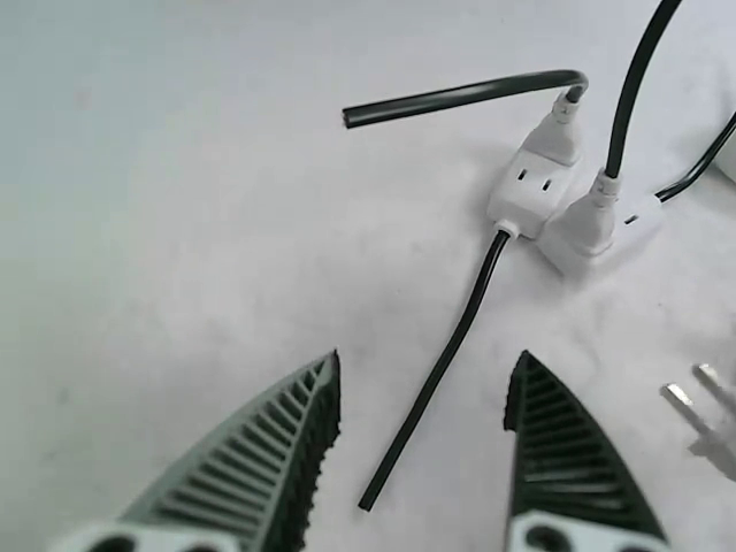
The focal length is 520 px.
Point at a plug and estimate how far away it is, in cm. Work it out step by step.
Position in the image: (527, 194)
Edges: (505, 230), (575, 121)
Apparent size = √((575 − 505)² + (230 − 121)²) = 130 px
Real size ≈ 5.7 cm
Distance from the camera = focal length × real size / apparent size = 520 × 5.7 / 130 = 22.8 cm
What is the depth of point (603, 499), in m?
0.08
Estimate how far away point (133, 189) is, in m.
0.28
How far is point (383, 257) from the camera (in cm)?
25.3
